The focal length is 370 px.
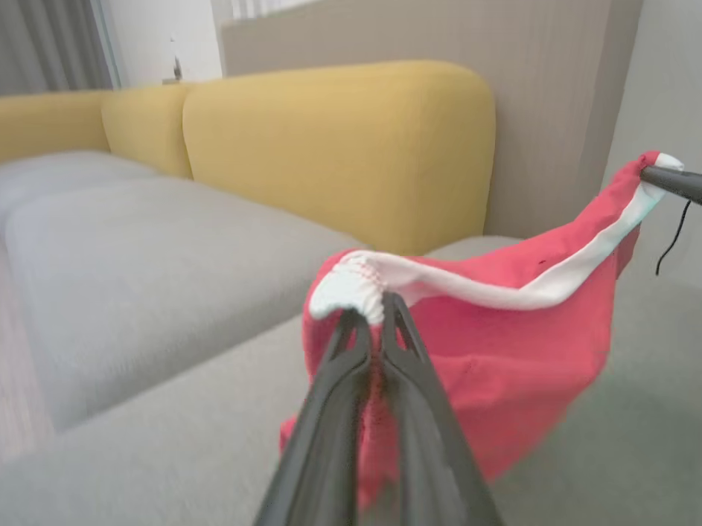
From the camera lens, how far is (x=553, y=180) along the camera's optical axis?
0.797 metres

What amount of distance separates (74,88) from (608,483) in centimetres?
380.3

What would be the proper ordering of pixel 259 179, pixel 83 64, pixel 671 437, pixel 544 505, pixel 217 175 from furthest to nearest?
pixel 83 64, pixel 217 175, pixel 259 179, pixel 671 437, pixel 544 505

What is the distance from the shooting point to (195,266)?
0.634 metres

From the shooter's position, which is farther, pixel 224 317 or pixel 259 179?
pixel 259 179

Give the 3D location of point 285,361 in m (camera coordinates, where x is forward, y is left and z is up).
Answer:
(0.382, 0.068, -0.104)

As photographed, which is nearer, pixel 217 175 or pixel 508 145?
pixel 508 145

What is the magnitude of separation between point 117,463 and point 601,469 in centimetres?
37.3

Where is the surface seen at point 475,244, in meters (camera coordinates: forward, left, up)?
(0.699, -0.244, 0.036)

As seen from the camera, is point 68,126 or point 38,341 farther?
point 68,126

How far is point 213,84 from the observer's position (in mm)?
1293

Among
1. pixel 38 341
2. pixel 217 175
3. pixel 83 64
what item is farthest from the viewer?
pixel 83 64

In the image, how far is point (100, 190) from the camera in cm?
117.6

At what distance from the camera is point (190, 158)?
1.465 meters

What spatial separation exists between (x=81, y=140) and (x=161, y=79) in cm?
60.2

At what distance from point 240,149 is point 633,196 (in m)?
1.100

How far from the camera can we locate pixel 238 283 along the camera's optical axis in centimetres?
59.6

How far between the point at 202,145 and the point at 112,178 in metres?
0.380

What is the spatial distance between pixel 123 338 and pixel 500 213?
2.729 feet

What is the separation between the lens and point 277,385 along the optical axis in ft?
1.132

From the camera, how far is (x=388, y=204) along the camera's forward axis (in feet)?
2.485

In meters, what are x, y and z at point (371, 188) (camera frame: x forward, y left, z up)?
(0.778, -0.044, 0.158)

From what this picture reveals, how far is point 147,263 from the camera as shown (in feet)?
2.147
